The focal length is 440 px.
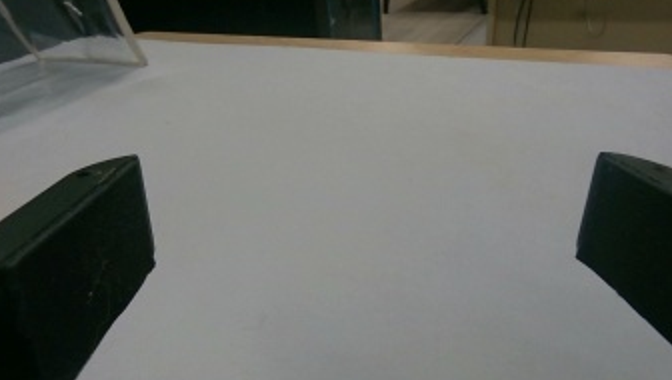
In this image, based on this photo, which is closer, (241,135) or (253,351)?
(253,351)

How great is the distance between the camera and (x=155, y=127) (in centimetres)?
36.3

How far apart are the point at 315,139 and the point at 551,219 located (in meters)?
0.163

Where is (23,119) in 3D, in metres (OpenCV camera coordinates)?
(-0.304, -0.069, 0.415)

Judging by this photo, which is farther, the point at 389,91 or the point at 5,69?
the point at 5,69

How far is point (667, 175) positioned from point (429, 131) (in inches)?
8.83

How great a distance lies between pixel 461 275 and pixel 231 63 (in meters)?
0.389

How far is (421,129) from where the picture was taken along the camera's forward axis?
299mm

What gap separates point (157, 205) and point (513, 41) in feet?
4.846

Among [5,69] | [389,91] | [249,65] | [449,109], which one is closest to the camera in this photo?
[449,109]

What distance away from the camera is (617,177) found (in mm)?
78

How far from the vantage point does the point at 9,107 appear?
17.67 inches

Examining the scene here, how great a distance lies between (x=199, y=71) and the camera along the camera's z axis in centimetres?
47.8

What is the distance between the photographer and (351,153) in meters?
0.288

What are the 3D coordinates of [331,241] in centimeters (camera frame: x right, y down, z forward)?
(-0.3, 2.5, 22.0)

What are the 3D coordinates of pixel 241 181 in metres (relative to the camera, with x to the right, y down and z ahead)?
(-0.060, -0.006, 0.275)

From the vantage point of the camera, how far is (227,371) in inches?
6.54

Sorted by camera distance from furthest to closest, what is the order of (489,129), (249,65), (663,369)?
(249,65), (489,129), (663,369)

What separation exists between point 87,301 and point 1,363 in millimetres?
13

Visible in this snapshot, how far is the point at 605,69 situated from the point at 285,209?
29.4cm

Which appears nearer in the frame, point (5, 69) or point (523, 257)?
point (523, 257)

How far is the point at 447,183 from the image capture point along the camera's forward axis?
247 mm

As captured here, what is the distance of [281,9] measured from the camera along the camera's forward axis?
1.544 meters
